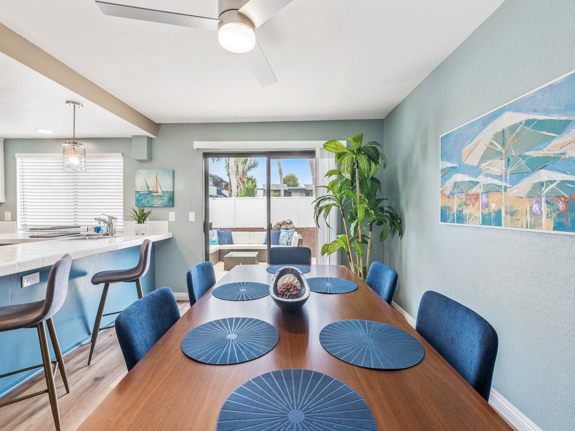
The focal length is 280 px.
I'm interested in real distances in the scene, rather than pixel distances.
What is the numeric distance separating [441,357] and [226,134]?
11.3ft

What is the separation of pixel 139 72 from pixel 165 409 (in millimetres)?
2544

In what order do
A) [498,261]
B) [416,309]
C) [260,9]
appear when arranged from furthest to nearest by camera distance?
[416,309] → [498,261] → [260,9]

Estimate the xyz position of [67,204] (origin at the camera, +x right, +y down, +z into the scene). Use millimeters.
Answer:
(-3118, -159, 3842)

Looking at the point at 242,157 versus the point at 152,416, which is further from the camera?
the point at 242,157

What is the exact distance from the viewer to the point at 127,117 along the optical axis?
9.98 feet

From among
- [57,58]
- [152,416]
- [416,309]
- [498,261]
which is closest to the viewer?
[152,416]

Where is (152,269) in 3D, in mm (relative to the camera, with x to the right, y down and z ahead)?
(-1801, 725, 3651)

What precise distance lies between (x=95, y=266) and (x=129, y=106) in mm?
1793

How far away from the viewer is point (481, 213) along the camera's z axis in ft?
5.94

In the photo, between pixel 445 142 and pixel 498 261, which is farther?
pixel 445 142

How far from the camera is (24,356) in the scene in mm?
1876

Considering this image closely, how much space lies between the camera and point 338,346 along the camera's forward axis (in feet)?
3.17

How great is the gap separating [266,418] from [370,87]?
2.81 m

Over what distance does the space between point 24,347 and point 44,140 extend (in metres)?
3.10

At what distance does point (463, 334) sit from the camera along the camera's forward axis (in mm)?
1007

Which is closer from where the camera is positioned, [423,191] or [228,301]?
[228,301]

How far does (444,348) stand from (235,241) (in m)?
3.15

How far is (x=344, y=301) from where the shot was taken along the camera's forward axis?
146 centimetres

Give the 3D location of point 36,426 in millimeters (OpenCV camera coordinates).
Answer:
(-1426, 1195, 1536)

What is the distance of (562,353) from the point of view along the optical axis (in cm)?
132

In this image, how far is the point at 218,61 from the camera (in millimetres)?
2174

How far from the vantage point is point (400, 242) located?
3167mm
